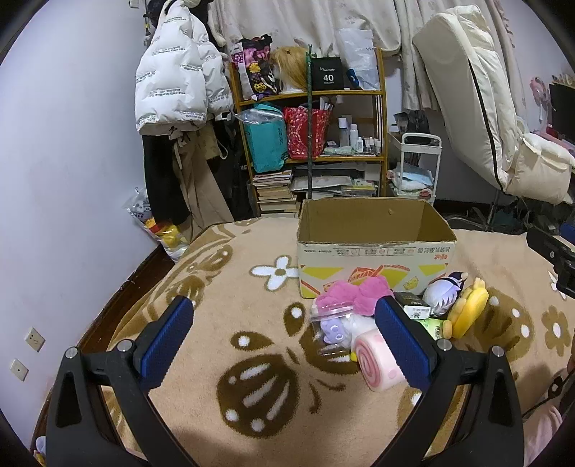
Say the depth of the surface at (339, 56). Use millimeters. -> It's 788 millimetres away.
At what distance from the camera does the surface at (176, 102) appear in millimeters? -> Looks like 615 millimetres.
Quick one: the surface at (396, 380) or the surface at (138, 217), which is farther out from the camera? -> The farther one is the surface at (138, 217).
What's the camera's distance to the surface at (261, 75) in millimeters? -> I'd estimate 834 millimetres.
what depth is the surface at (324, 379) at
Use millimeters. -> Around 241 millimetres.
